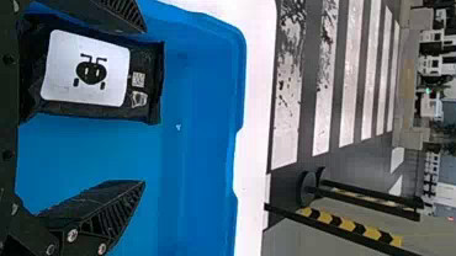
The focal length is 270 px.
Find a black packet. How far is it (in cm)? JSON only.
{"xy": [141, 108], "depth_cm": 27.2}
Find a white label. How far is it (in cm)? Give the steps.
Pixel: (88, 62)
Edge pixels: (81, 102), (92, 40)
Apparent span = √((92 − 81)² + (102 − 40)²) = 63 px
True span ≈ 5.3 cm
Distance from the camera = focal length × true span ÷ apparent span = 270 × 5.3 ÷ 63 = 22.7 cm
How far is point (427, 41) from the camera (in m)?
7.601
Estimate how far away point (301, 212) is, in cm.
238.5
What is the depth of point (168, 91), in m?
0.326
